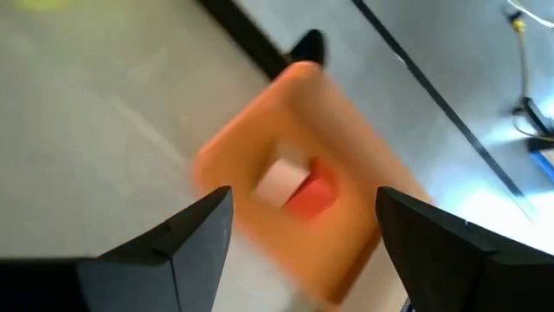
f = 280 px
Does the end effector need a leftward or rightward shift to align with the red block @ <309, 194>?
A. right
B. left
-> A. right
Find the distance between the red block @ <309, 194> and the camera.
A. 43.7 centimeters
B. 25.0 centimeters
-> B. 25.0 centimeters
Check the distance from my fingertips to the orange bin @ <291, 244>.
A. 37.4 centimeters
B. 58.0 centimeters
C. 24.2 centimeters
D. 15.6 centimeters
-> D. 15.6 centimeters
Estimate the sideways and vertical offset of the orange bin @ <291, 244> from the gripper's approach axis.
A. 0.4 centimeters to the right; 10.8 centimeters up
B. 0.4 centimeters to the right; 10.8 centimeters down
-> B. 0.4 centimeters to the right; 10.8 centimeters down
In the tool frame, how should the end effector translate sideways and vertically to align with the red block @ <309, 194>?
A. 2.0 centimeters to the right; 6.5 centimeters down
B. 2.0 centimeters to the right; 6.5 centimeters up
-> A. 2.0 centimeters to the right; 6.5 centimeters down
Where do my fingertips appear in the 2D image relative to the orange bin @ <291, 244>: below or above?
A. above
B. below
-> A. above
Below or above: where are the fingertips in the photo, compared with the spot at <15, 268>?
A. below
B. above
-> B. above
